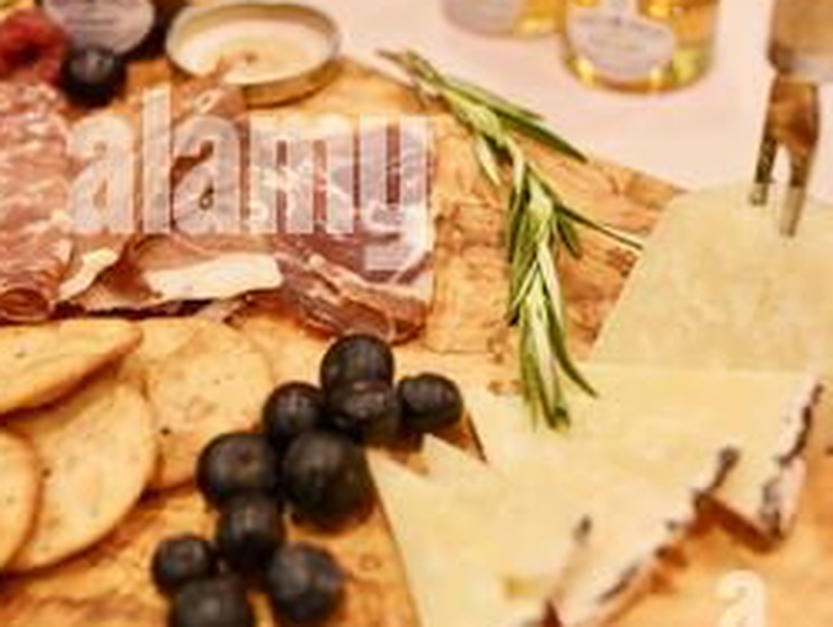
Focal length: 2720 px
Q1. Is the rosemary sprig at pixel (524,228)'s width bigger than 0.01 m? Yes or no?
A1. Yes

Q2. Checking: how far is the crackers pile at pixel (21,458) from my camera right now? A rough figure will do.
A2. About 0.61 m

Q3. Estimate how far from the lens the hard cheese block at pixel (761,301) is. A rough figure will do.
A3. About 0.62 m

